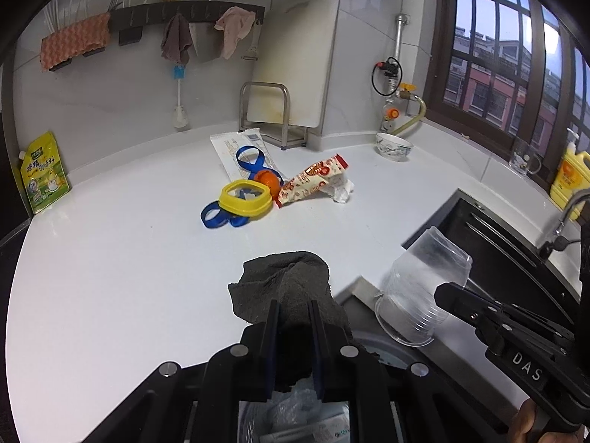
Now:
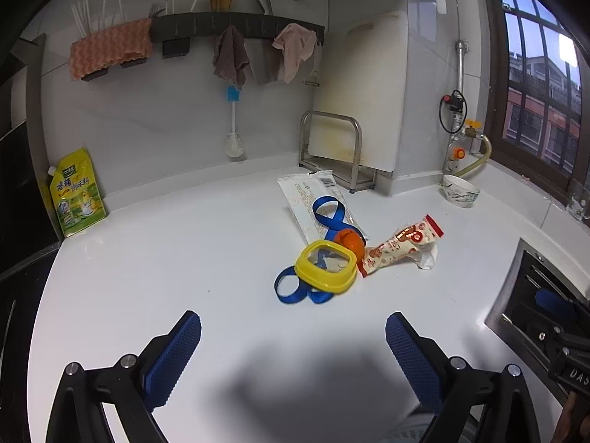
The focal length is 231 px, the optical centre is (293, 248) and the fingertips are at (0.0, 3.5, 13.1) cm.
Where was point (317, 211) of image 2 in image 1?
[239, 158]
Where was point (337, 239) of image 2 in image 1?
[256, 178]
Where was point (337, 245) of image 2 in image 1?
[254, 182]
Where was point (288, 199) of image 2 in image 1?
[218, 152]
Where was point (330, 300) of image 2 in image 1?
[247, 223]
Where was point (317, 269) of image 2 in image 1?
[236, 199]
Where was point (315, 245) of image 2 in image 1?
[235, 183]
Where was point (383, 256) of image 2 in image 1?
[295, 189]
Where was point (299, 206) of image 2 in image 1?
[227, 157]
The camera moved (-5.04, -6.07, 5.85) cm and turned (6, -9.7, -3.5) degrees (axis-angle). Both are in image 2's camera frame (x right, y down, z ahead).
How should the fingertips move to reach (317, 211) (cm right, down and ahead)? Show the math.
In image 1: (239, 158)
Lens distortion: too large to triangulate
Estimated depth: about 32.6 cm
Right of the camera = (x - centre x) * depth / focal length = (317 - 293) * 32.6 / 231 = 3.4 cm
Down from the camera = (y - centre y) * depth / focal length = (211 - 248) * 32.6 / 231 = -5.2 cm
Offset = (right, down, depth) - fingertips = (3.4, -5.2, 32.6) - (0.0, 3.5, 13.1) = (3.4, -8.7, 19.5) cm
Between the fingers? no
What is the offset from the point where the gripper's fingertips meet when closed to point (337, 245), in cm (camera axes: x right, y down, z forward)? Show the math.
In image 1: (254, 182)
Lens distortion: small
Without the rotation = (254, 182) rotated by (-6, 9.7, 3.5) degrees = (297, 207)
Disparity in x = 297 - 337 = -40 px
Pixels from centre = 297 - 293 = 4 px
Depth = (focal length * move right - pixels from centre * move ahead) / disparity = (231 * (-5.04) - 4 * 5.85) / (-40) = (-1164.24 - 23.4) / (-40) = -1187.64 / (-40) = 29.7 cm
Right of the camera = (x - centre x) * depth / focal length = (337 - 293) * 29.7 / 231 = 5.7 cm
Down from the camera = (y - centre y) * depth / focal length = (245 - 248) * 29.7 / 231 = -0.4 cm
Offset = (right, down, depth) - fingertips = (5.7, -0.4, 29.7) - (0.0, 3.5, 13.1) = (5.7, -3.9, 16.6) cm
Between the fingers? no
